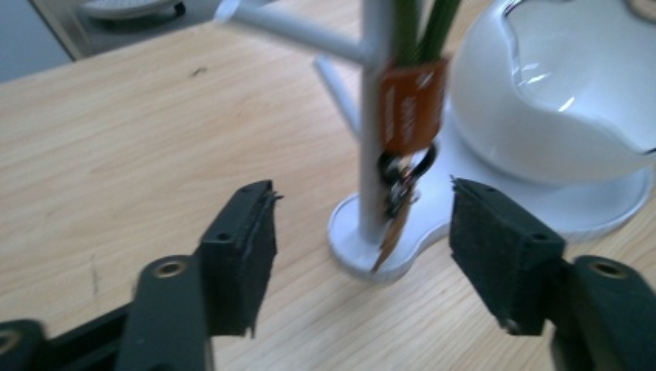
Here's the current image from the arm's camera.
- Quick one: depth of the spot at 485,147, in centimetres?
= 21.1
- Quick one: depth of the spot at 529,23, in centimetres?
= 23.2
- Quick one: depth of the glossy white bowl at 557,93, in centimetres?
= 23.6
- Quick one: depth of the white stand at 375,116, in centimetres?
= 13.1
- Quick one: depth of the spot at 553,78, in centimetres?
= 24.0
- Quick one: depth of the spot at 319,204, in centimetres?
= 24.1
